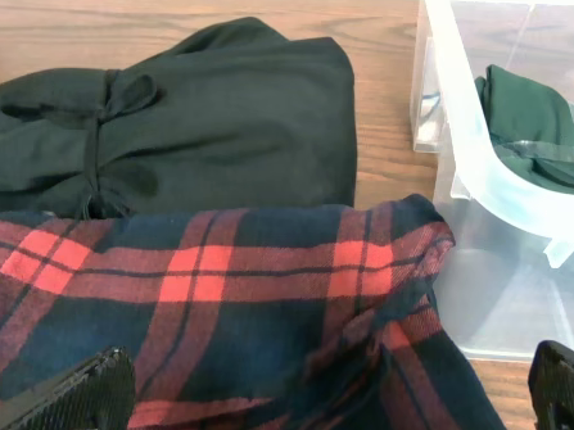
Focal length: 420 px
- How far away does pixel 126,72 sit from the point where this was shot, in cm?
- Approximately 32.4 cm
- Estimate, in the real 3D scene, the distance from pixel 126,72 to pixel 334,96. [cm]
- Approximately 15.8 cm
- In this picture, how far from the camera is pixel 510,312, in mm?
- Approximately 181 mm
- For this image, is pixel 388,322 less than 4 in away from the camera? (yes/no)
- No
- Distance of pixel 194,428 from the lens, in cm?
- Approximately 16.3 cm
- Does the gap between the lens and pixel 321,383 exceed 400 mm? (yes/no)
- No
